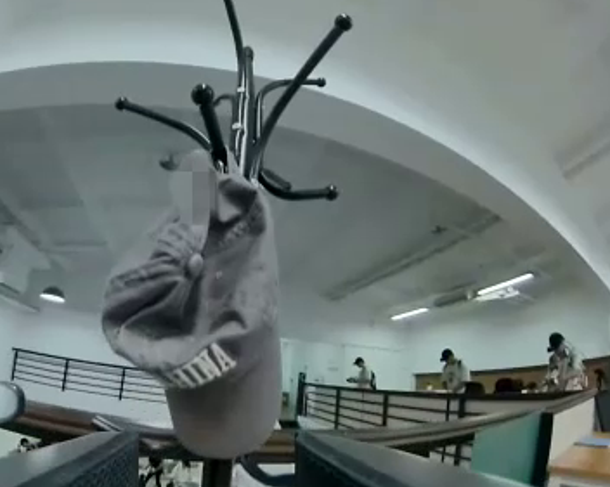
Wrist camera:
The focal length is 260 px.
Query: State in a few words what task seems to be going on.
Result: Hanging or removing a cap on a rack
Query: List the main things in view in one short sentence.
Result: A cap on a black coat rack, black railings, ceiling lights and several people in the background are in view.
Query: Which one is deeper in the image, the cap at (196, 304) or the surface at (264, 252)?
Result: surface at (264, 252)
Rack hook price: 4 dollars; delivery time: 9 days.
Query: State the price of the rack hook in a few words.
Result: 4 dollars
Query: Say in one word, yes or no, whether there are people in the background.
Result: Yes
